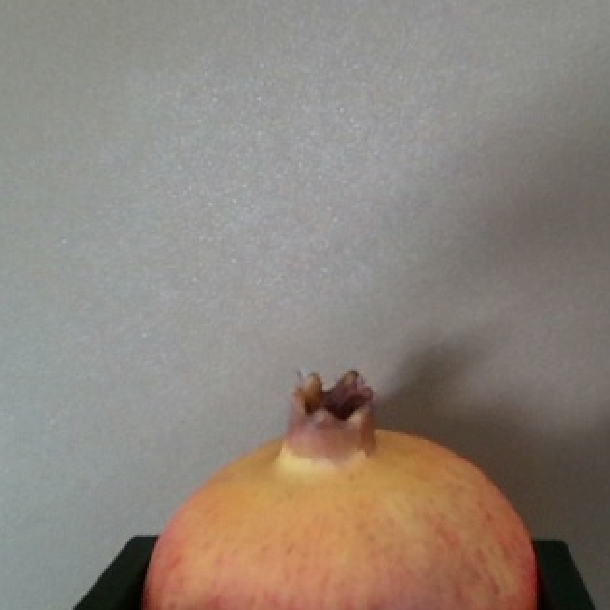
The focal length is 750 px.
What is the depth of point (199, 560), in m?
0.117
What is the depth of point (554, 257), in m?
0.158
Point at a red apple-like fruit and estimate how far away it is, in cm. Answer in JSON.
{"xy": [340, 607], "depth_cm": 10.8}
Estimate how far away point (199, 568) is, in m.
0.116
